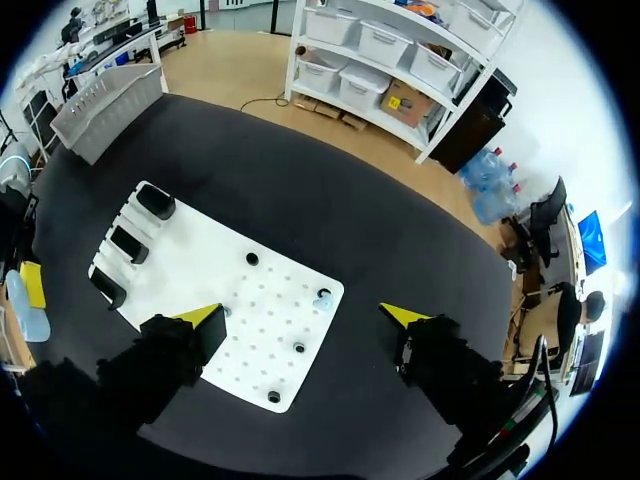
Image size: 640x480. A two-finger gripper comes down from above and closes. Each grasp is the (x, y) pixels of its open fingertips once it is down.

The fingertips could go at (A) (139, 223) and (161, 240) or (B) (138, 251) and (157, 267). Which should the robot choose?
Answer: B

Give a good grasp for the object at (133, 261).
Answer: [[146, 240], [148, 278]]

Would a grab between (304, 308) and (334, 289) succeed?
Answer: Yes

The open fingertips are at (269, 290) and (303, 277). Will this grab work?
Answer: No

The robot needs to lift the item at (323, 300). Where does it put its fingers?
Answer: [[306, 289], [333, 308]]

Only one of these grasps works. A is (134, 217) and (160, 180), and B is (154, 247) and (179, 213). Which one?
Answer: A

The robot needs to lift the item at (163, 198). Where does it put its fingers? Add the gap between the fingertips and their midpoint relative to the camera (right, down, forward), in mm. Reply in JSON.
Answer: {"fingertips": [[148, 222], [171, 190]], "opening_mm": 49, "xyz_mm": [-175, -32, 205]}

